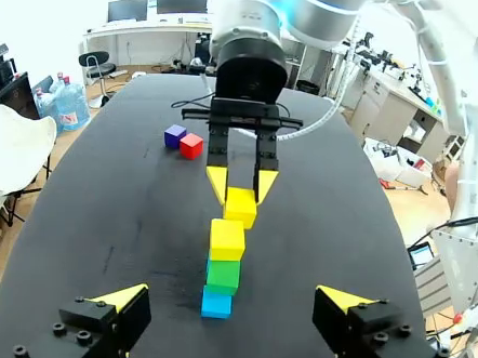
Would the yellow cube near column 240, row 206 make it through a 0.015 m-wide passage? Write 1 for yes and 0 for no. 0
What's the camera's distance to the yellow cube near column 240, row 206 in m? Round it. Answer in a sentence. Judging by eye, the yellow cube near column 240, row 206 is 0.23 m from the camera.
